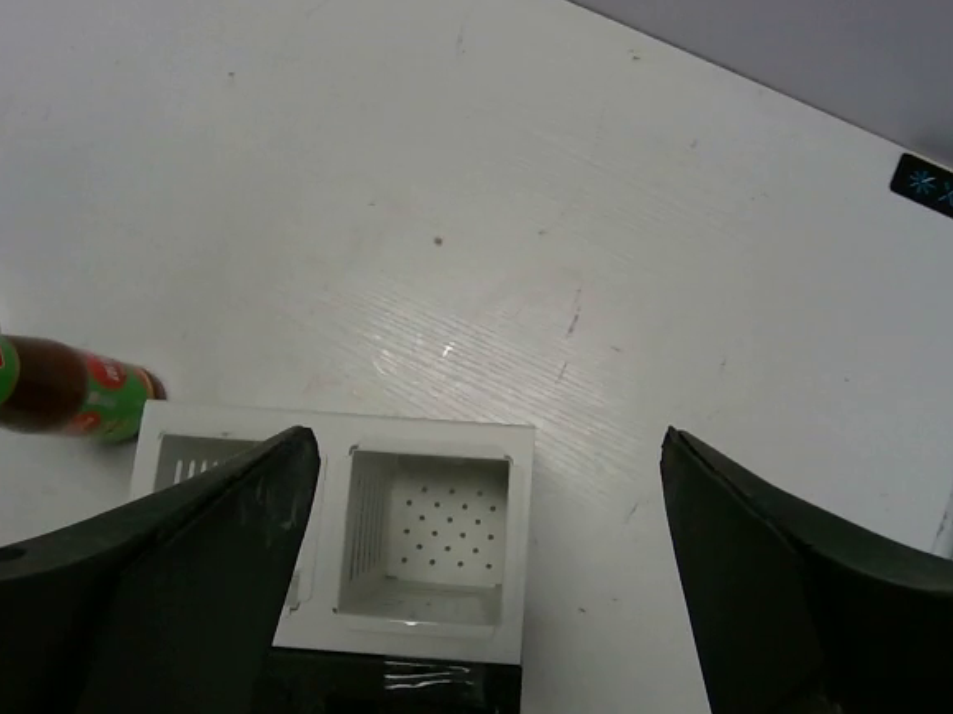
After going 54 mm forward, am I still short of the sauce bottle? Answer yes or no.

Yes.

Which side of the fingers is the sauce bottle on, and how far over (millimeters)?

left: 236

